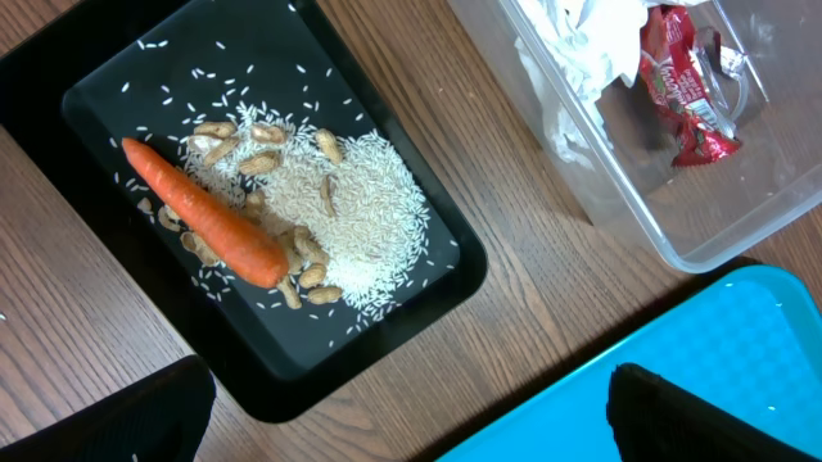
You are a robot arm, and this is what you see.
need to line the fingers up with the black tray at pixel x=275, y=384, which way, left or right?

left

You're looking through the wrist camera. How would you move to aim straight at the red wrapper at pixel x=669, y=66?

right 6.2 inches, up 2.1 inches

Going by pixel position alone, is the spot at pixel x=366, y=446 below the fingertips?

yes

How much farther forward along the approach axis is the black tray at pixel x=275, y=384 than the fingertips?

roughly 6.0 inches

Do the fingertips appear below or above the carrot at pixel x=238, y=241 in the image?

below

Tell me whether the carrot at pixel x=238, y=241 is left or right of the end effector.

left

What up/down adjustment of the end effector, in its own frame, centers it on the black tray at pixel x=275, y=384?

down 6.4 inches

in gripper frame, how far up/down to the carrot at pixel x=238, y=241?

down 1.9 inches

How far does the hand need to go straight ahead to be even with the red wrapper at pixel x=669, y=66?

roughly 8.0 inches

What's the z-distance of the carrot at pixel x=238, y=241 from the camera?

roughly 10.3 inches

